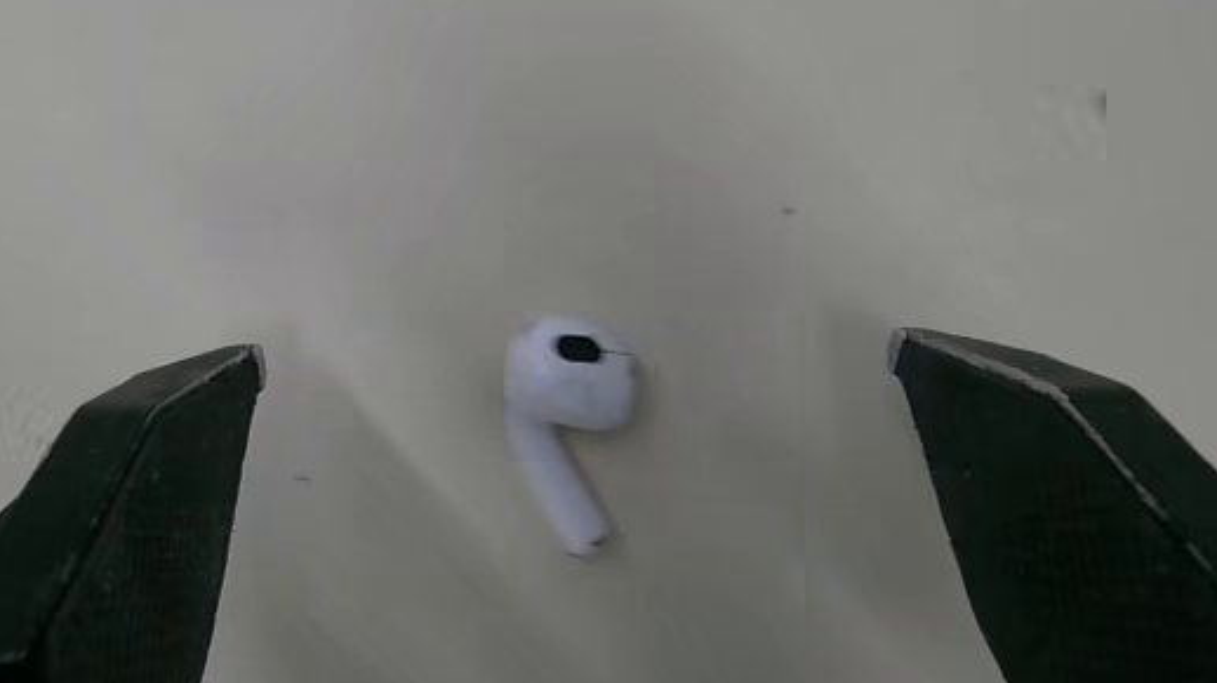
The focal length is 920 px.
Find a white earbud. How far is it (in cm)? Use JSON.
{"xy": [568, 380], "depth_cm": 11.1}
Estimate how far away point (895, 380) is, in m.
0.114
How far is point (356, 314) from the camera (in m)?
0.118
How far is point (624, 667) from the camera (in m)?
0.114
